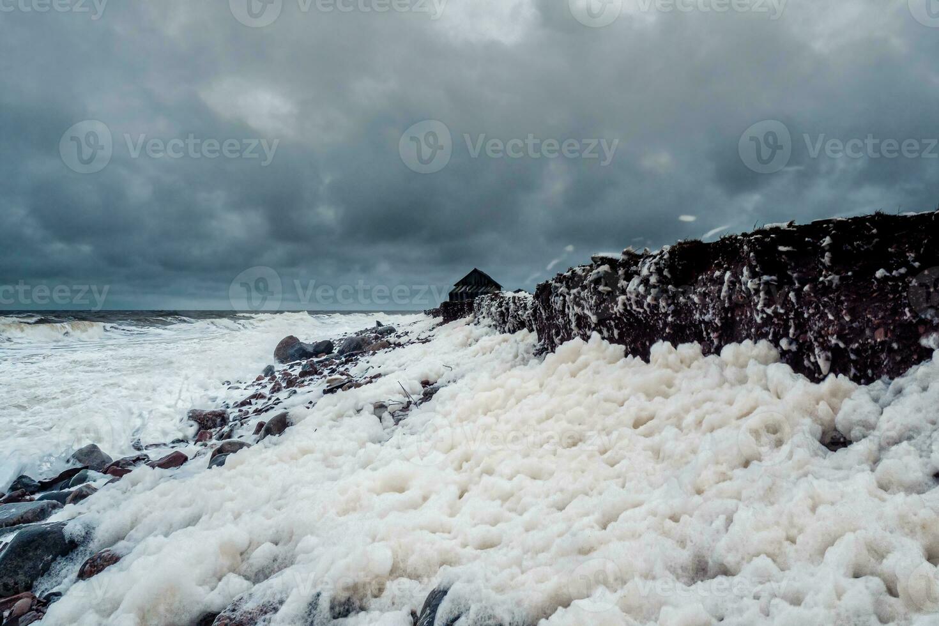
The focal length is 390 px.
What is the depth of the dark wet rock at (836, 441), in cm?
248.8
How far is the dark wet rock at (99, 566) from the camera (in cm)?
339.1
